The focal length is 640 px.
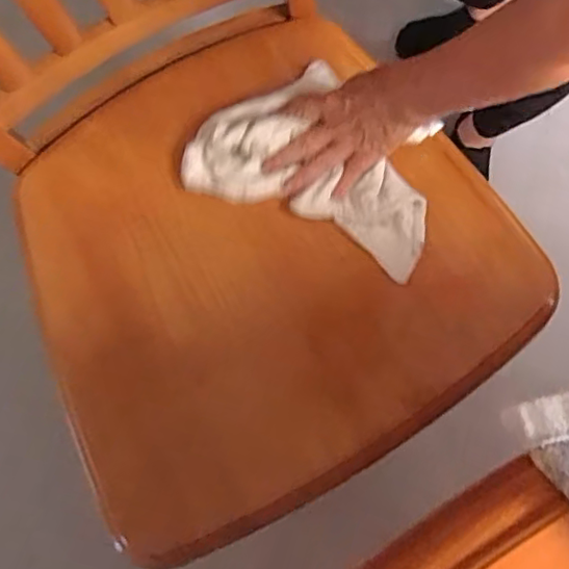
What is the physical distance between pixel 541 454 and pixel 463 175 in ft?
1.222

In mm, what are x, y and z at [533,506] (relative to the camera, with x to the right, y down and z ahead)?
(89, 76, 242)

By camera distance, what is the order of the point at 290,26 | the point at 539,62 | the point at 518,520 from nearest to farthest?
the point at 518,520, the point at 539,62, the point at 290,26

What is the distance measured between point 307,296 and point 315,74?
0.707 ft

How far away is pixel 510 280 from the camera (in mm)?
561

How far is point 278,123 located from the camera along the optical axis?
1.841 ft

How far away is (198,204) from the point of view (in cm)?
61.1

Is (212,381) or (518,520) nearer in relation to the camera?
(518,520)

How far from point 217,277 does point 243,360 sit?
7.7 cm

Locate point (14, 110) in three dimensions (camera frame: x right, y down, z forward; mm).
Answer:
(-243, -162, 577)

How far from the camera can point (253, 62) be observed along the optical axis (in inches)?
24.72

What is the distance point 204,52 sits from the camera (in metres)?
0.636

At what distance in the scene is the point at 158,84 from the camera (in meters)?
0.634

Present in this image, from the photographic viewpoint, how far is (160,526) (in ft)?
1.832

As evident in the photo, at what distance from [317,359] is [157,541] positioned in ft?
0.611

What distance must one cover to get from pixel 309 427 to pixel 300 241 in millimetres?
158

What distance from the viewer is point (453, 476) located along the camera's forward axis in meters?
1.103

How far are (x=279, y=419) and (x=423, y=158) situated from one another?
0.258 metres

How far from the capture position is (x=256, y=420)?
0.566 m

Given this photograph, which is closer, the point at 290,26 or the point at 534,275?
the point at 534,275

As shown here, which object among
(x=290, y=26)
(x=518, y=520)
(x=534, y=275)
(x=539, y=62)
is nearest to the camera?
(x=518, y=520)

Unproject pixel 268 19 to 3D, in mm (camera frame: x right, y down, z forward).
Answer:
(-16, -279, 631)

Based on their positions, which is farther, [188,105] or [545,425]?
[188,105]
